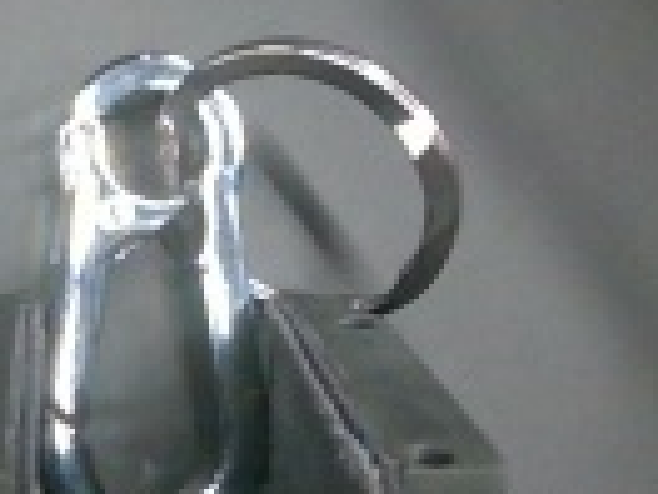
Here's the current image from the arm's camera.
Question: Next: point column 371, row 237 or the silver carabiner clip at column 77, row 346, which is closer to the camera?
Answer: the silver carabiner clip at column 77, row 346

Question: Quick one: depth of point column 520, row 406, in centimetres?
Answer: 12.4 centimetres

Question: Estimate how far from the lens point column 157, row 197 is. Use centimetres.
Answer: 9.3 centimetres

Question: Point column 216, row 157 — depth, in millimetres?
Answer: 95 millimetres

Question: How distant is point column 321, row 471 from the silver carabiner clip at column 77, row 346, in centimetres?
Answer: 2.3 centimetres

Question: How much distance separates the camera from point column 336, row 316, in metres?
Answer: 0.095 metres

